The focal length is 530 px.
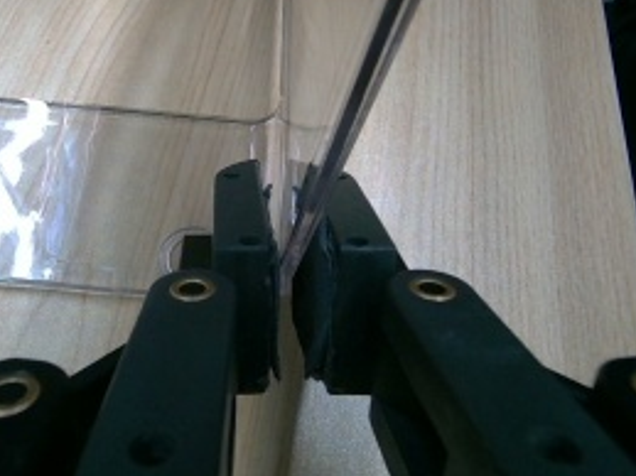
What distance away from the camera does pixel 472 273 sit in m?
0.129

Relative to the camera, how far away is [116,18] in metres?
0.144

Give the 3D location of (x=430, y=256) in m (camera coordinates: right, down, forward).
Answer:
(0.026, 0.004, 0.129)

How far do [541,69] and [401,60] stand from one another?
0.135ft

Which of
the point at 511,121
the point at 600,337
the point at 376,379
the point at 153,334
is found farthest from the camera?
the point at 511,121

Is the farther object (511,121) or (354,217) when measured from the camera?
(511,121)

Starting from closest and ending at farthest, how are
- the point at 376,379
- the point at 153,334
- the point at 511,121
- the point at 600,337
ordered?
the point at 153,334 → the point at 376,379 → the point at 600,337 → the point at 511,121

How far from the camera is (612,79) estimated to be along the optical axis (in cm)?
16.6

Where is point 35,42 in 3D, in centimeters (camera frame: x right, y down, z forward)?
(-7.7, -5.4, 13.5)

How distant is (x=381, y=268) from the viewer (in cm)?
8.4

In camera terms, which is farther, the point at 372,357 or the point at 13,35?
the point at 13,35

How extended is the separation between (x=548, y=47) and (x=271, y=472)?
0.142 meters

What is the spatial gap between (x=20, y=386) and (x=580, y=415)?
0.059m

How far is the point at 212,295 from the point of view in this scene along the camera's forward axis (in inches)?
2.84

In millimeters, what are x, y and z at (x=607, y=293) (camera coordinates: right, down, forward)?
(66, 13, 134)

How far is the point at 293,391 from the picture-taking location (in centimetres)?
9.8

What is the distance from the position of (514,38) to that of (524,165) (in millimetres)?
46

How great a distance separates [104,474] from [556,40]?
171mm

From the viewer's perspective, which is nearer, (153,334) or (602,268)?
(153,334)

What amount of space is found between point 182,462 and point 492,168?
0.115m

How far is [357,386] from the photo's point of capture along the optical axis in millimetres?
90

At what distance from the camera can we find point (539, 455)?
53 millimetres

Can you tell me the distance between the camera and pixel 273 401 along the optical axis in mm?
98
